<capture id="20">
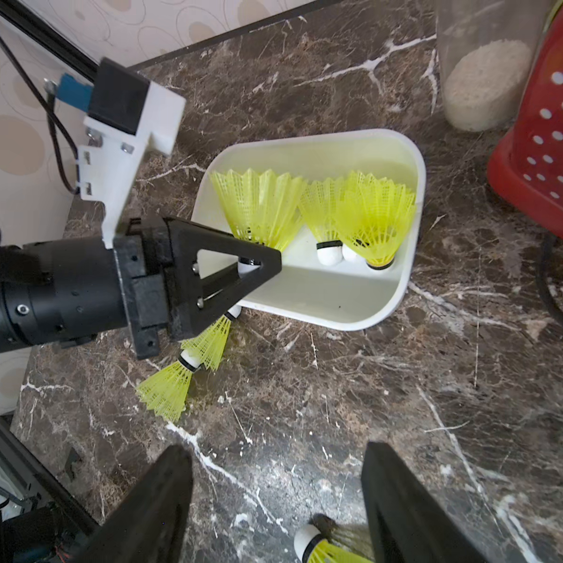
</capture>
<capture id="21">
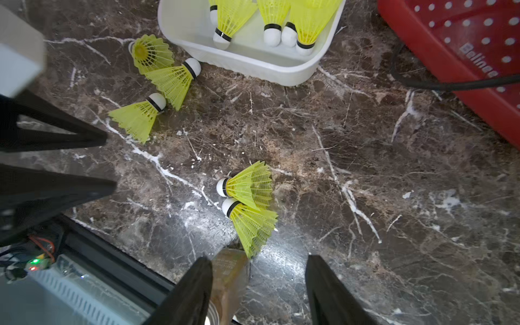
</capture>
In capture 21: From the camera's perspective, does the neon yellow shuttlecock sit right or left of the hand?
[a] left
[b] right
a
